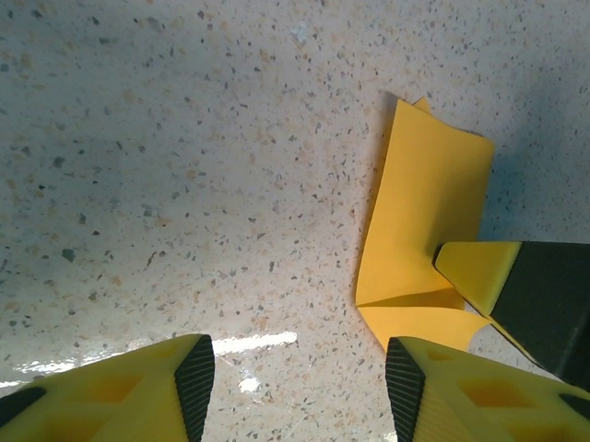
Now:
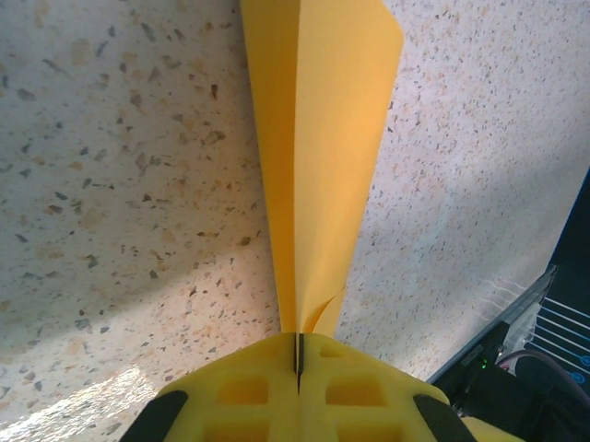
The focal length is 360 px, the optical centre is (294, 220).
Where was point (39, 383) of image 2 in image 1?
[345, 311]
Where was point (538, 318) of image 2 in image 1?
out of view
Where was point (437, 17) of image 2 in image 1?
[530, 145]
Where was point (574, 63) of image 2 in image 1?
out of view
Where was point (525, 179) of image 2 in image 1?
out of view
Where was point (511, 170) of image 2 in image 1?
out of view
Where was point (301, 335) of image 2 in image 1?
on the gripper
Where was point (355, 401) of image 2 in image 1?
on the gripper
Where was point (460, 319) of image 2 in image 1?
hidden
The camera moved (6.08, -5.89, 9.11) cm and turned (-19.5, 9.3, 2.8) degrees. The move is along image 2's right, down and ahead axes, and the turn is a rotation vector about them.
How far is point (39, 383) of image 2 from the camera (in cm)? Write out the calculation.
In image 1: (345, 311)
Lens distortion: small
With the camera's turn undone = (345, 311) rotated by (19.5, -9.3, -2.8) degrees = (286, 185)
Disparity in x = 286 − 39 = 247 px
Pixels from centre = 286 − 294 = -8 px
Depth = (focal length × move right − pixels from centre × move ahead) ÷ disparity = (360 × 6.08 − (-8) × 9.11) ÷ 247 = (2188.8 − (-72.88)) ÷ 247 = 2261.68 ÷ 247 = 9.2 cm
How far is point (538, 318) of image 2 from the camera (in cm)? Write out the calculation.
In image 1: out of view, so can't triangulate
Depth by eye ≈ 61.3 cm
